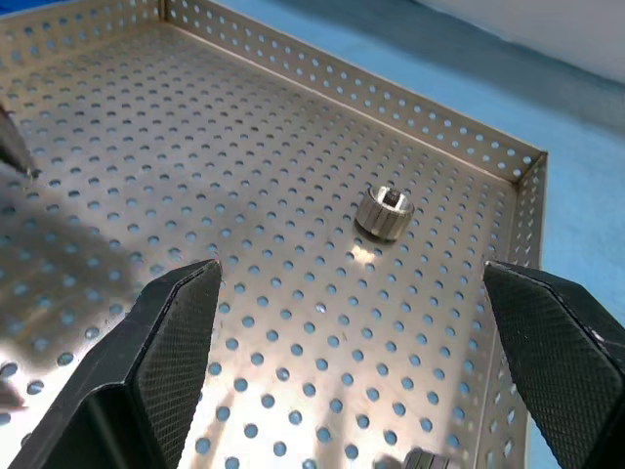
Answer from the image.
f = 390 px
distance camera the single roller seen at x=383, y=212
24.8 cm
Distance from camera to point x=290, y=98: does it exceed 60 cm? Write 1 for yes and 0 for no.
0
Compute the depth difference, point x=240, y=27 minus point x=281, y=221.
11.1 cm
Estimate the distance between the camera and point x=327, y=188.
28.7 cm
does point x=584, y=417 exceed 10 cm in distance from the camera
Write 1 for yes and 0 for no.
0
Point x=272, y=388: less than 30 cm from camera? Write 1 for yes and 0 for no.
1
how far away is point x=69, y=109 from the camera in this shot
27.7 cm
